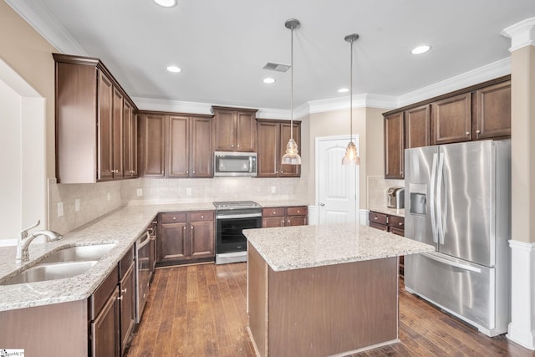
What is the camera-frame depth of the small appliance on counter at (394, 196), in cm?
387.6
